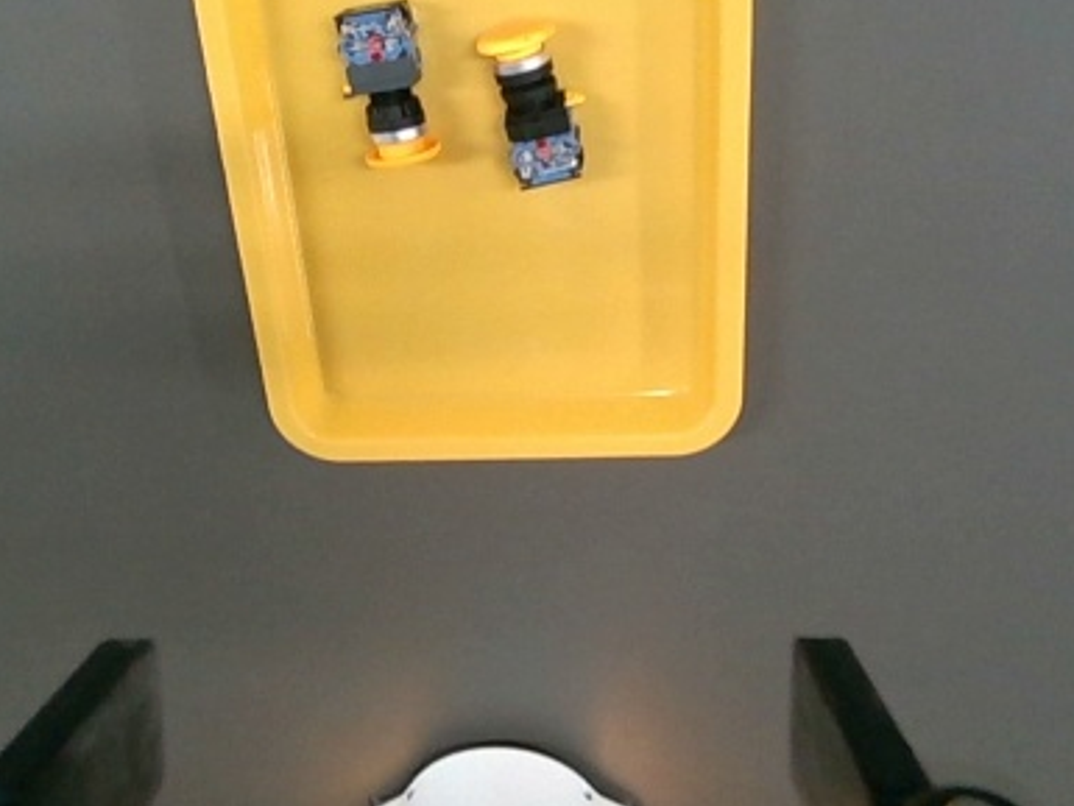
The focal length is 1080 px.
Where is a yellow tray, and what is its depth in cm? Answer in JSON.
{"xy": [447, 313], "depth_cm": 61.4}
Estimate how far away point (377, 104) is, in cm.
53.5
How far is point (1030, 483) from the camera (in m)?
0.639
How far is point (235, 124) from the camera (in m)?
0.548
